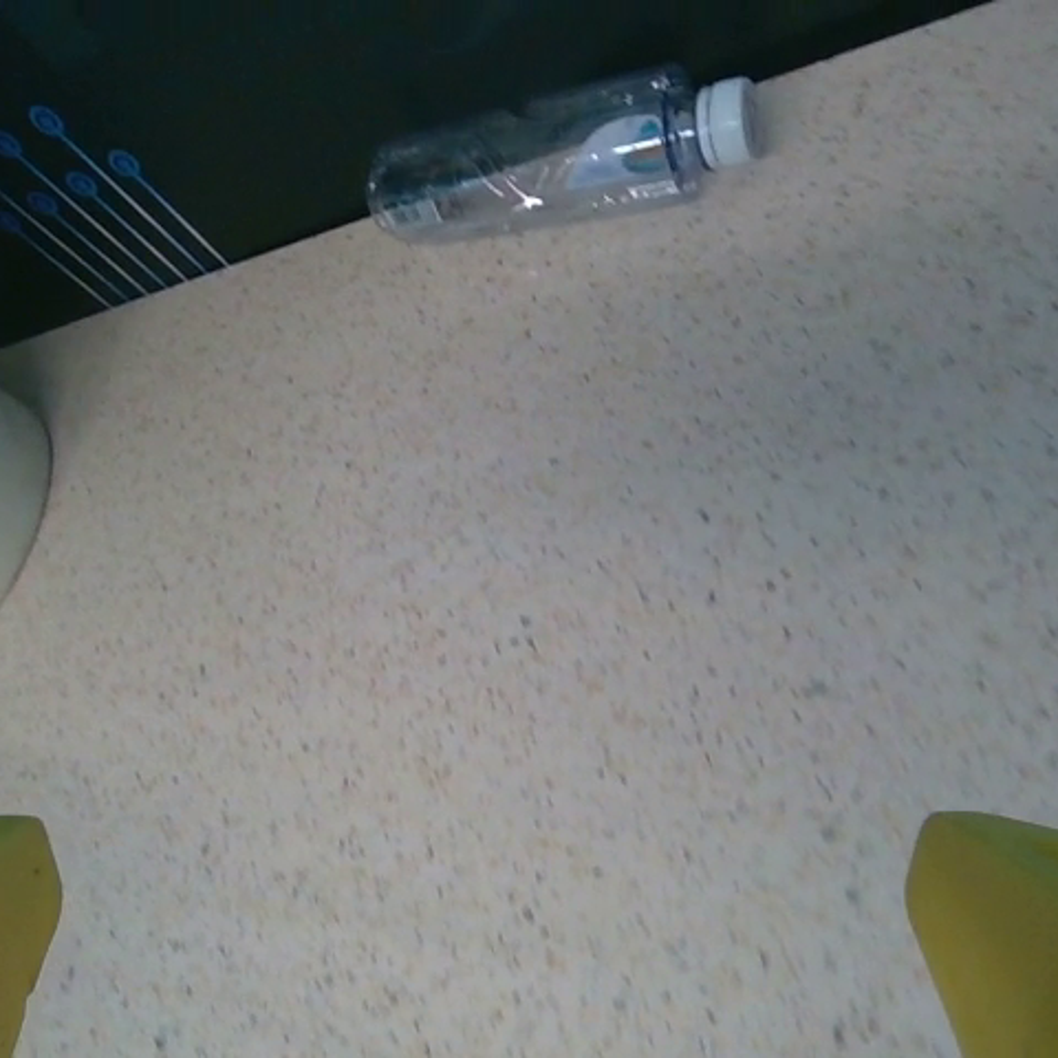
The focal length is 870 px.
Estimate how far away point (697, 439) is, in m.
0.331
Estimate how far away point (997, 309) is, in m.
0.294
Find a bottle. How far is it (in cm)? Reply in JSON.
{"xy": [622, 144], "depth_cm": 35.8}
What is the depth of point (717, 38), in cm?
38.8
